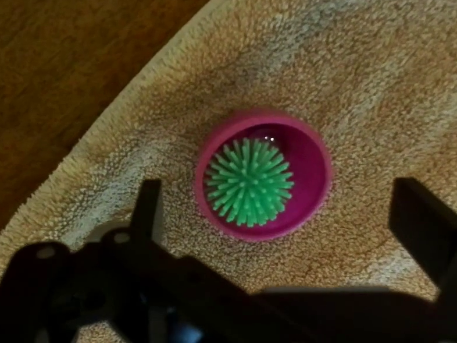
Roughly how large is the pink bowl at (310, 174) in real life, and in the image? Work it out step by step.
Real size ~ 6.0 cm
Opposite edges: (234, 238), (289, 116)
Size in pixels = sqrt((289 - 234)**2 + (238 - 116)**2) = 134 px
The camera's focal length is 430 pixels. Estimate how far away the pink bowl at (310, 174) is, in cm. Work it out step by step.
Depth = focal length * real size / size in pixels = 430 * 6.0 / 134 = 19.3 cm
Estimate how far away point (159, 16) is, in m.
0.186
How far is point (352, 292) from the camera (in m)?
0.095
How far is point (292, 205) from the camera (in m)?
0.190
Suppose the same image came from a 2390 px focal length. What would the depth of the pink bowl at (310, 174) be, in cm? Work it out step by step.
Depth = focal length * real size / size in pixels = 2390 * 6.0 / 134 = 107.0 cm
